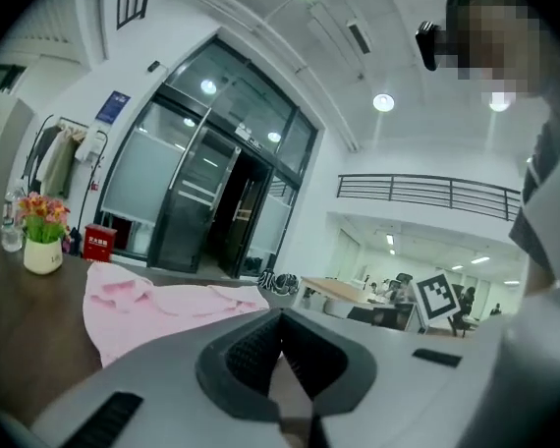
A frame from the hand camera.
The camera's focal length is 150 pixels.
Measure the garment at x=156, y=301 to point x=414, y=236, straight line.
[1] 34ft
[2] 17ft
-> 2
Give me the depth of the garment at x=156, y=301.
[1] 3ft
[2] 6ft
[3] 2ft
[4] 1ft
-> 4
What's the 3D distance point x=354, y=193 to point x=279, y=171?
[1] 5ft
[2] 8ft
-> 2
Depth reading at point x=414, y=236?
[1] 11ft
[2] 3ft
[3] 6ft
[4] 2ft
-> 1
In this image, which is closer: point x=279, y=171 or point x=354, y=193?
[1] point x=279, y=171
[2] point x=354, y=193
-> 1
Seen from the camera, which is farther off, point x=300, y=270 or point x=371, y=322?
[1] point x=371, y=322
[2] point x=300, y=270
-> 2
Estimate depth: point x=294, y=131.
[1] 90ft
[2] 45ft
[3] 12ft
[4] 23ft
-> 3
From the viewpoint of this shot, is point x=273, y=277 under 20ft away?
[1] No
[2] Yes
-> 2
